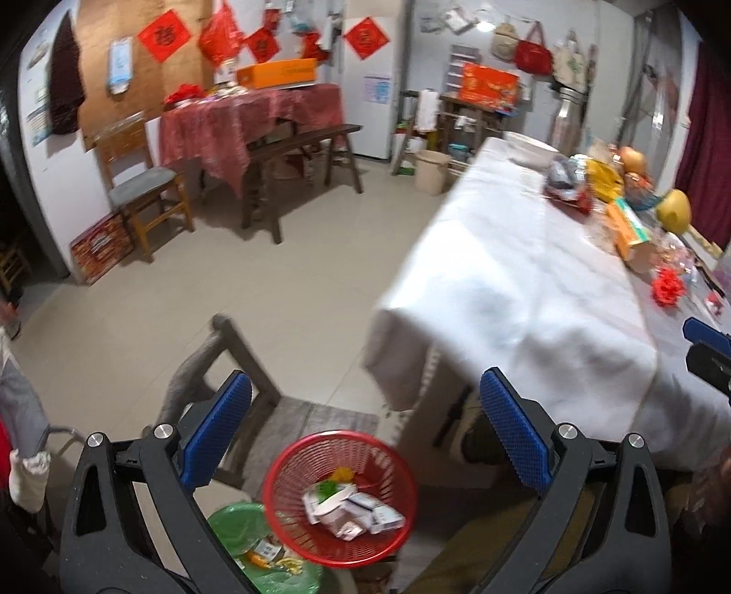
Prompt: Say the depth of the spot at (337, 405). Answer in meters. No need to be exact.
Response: 0.88 m

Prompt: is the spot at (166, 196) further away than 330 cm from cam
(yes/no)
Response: no

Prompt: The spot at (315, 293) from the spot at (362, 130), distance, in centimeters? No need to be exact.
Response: 201 cm

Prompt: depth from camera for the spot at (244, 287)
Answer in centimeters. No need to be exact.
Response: 125 cm

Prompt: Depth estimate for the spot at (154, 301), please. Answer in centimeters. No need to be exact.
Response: 114 cm

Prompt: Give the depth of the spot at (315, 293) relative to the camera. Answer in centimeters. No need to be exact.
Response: 124 cm

